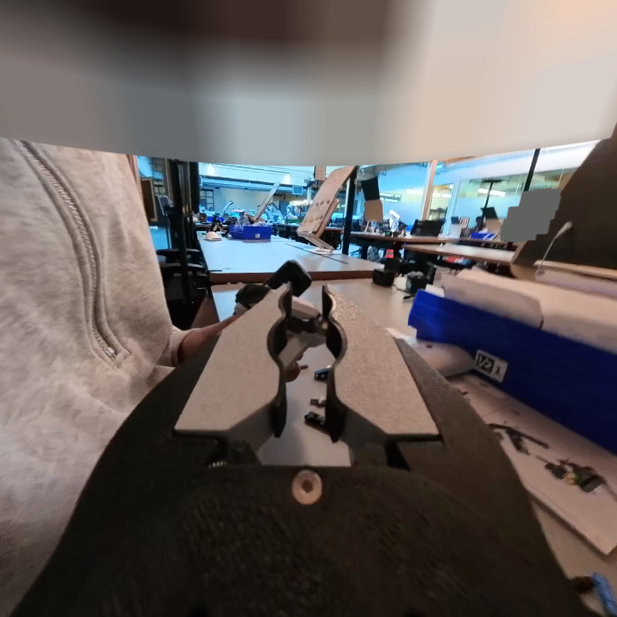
| the spot at pixel [9, 588] distance from viewpoint | 8 centimetres |
| the spot at pixel [2, 223] depth from viewpoint | 9 centimetres |
| more distant: the spot at pixel [241, 412] or the spot at pixel [583, 548] | the spot at pixel [583, 548] |
| depth order the spot at pixel [601, 270] vs the spot at pixel [574, 441] - farther | the spot at pixel [601, 270] |
| the spot at pixel [224, 212] distance from lens | 485 centimetres |
| Euclidean the spot at pixel [241, 412]–the spot at pixel [9, 588] | 9 centimetres |
